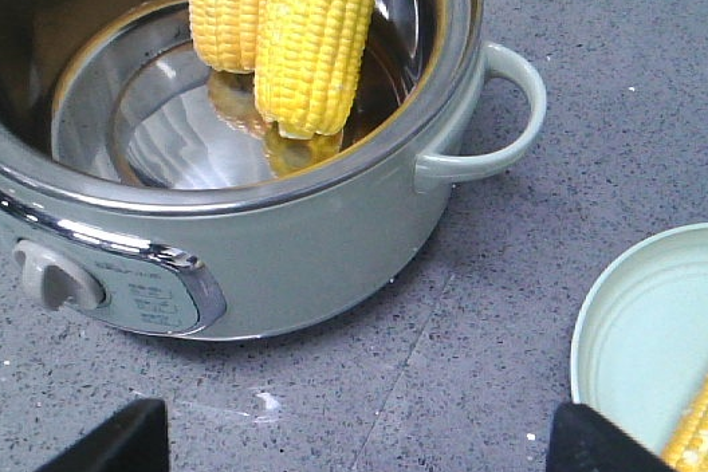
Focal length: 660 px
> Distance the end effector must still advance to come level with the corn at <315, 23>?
Approx. 8.8 inches.
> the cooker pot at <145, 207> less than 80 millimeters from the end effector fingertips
no
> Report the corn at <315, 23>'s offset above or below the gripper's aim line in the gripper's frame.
2.9 inches up.
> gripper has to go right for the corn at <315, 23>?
no
